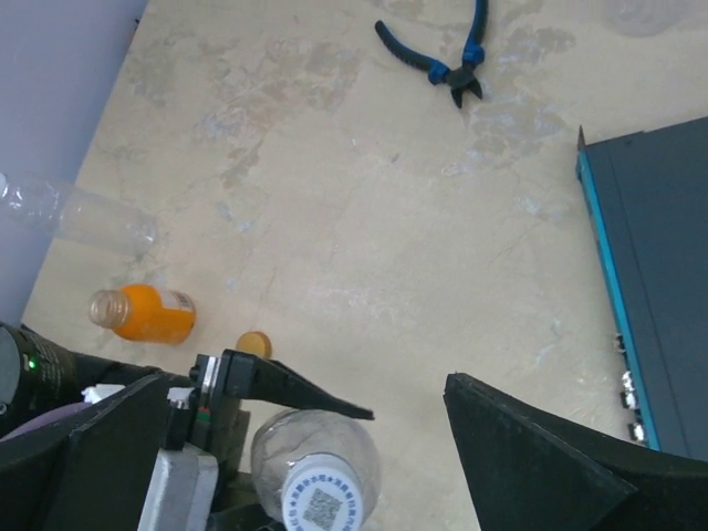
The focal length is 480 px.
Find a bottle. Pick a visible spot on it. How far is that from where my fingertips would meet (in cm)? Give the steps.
Where the fingertips would meet: pixel (306, 389), depth ~ 14.6 cm
Bottle: pixel (49, 205), depth ~ 49.6 cm
Ahead = object depth - fingertip depth = 49.6 - 14.6 = 35.0 cm
Right of the fingertips ~ -27.3 cm
Down from the fingertips ~ -10.5 cm
Total distance = sqrt(ahead**2 + right**2 + down**2) = sqrt(35.0**2 + (-27.3)**2 + (-10.5)**2) = 45.6 cm
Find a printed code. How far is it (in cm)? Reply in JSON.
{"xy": [323, 509], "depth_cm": 17.1}
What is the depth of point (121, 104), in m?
0.708
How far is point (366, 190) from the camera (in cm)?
50.9
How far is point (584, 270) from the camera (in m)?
0.406
